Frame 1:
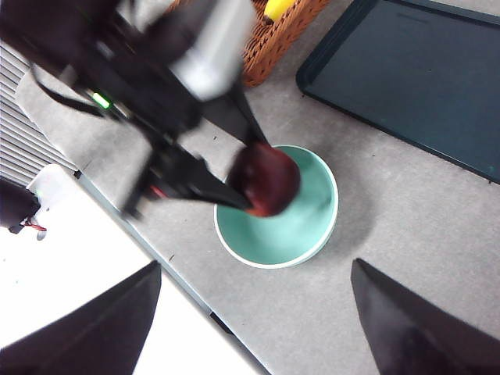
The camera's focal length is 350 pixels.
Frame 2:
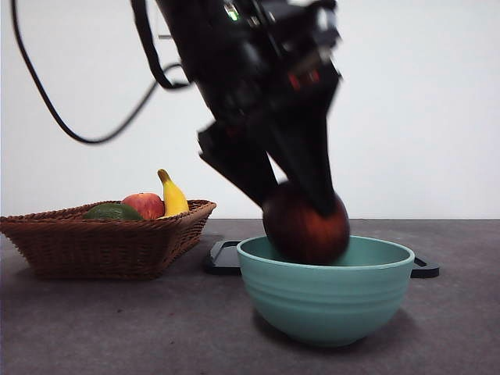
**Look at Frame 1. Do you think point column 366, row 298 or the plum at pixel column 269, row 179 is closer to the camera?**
Point column 366, row 298

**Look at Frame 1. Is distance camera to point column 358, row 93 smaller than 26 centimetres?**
No

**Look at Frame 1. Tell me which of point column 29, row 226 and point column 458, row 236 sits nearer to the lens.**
Point column 458, row 236

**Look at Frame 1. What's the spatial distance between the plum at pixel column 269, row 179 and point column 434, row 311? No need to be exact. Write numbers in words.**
Eighteen centimetres

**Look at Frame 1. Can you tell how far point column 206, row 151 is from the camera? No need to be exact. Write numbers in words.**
Forty-five centimetres

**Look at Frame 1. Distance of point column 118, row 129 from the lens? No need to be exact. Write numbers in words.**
Fifty-two centimetres

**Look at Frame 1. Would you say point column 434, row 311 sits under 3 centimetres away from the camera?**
No

